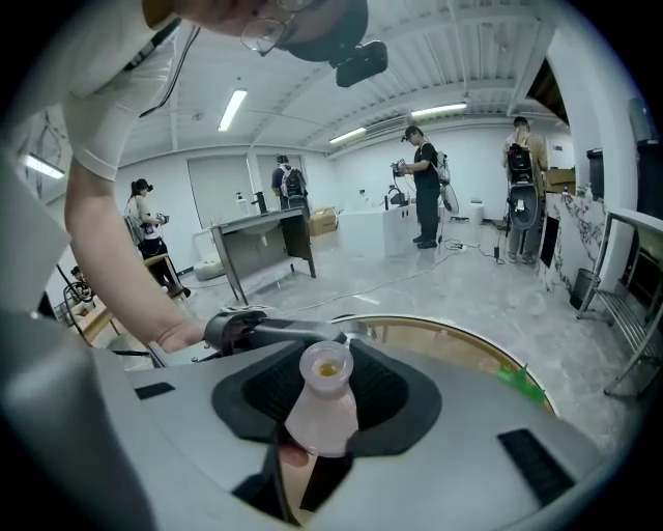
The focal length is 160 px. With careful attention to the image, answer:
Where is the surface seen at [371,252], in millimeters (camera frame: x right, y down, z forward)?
(575, -142, 2016)

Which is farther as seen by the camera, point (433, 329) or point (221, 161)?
point (221, 161)

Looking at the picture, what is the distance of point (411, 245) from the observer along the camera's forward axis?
6.456ft

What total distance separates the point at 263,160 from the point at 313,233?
9.286 feet

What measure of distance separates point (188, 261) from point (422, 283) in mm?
4373

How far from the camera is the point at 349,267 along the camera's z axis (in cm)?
178.8

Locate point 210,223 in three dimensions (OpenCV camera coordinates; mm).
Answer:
(-2913, -994, 3326)

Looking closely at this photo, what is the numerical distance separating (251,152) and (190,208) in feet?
7.65

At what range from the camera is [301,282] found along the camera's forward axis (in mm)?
1689

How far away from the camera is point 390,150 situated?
3.99 m

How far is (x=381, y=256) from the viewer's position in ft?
6.08

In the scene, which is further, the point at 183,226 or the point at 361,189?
the point at 361,189

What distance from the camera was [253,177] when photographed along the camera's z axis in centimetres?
400.9

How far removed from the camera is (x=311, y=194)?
5.24 m

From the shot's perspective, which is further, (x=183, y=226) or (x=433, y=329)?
(x=183, y=226)

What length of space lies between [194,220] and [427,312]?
464.1cm

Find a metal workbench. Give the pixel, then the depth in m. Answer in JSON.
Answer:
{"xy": [264, 244], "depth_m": 1.705}

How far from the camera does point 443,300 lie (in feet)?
3.01
